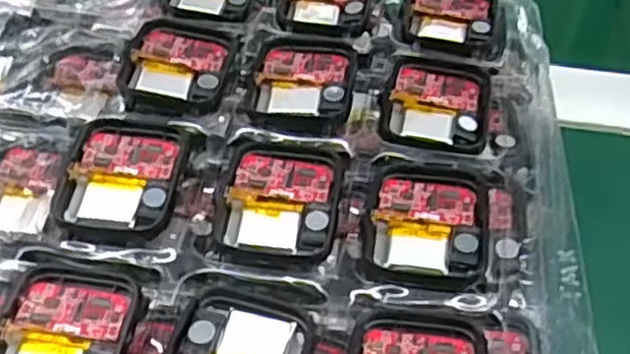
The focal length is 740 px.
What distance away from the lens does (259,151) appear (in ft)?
0.81

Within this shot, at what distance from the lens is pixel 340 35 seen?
29.2 cm

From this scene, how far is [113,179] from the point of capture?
0.791 ft

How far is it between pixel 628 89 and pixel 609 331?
0.14m

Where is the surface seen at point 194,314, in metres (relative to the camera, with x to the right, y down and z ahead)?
(-0.034, 0.039, 0.208)

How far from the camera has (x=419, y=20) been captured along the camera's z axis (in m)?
0.30

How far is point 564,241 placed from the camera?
24.2 centimetres

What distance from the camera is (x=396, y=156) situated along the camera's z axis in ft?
0.81

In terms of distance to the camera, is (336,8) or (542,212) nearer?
(542,212)

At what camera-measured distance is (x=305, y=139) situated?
0.25 metres

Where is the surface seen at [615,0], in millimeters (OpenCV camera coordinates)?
(308, -181, 760)

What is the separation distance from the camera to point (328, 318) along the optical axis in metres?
0.21

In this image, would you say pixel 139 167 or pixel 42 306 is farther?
pixel 139 167

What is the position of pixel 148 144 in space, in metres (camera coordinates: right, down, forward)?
(-0.055, -0.011, 0.247)

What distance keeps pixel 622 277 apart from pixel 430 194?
10.8 cm

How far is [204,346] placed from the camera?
202mm

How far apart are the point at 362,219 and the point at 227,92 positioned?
0.07 metres

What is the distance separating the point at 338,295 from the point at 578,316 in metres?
0.07

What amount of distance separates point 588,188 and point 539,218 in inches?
3.46

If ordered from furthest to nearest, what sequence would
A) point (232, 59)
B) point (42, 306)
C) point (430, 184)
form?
point (232, 59) → point (430, 184) → point (42, 306)

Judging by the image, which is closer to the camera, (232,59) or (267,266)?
(267,266)

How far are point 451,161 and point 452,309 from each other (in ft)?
0.19

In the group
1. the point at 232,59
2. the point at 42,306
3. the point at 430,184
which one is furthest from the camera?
the point at 232,59
